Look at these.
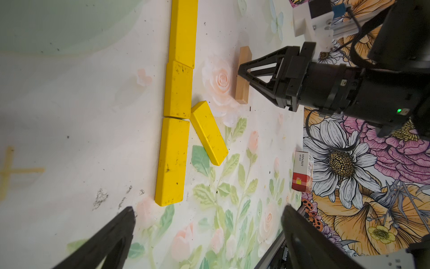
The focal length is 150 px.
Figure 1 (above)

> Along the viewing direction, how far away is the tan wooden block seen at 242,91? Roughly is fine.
0.26 m
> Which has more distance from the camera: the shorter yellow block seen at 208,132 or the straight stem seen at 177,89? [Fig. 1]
the shorter yellow block
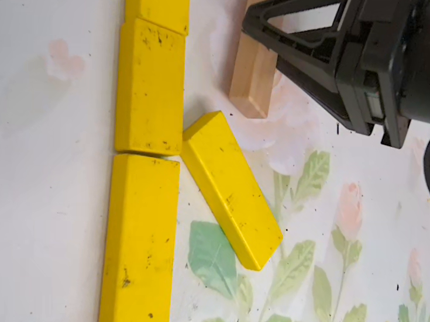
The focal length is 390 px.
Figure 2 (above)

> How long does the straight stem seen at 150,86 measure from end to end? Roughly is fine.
0.06 m
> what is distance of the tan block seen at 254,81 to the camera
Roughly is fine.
0.24 m
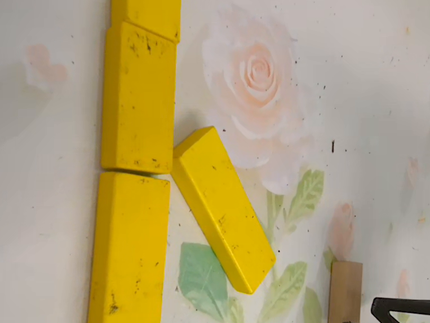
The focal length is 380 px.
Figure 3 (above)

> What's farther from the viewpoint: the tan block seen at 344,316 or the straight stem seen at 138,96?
the tan block
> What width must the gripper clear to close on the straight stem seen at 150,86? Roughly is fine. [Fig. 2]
0.03 m
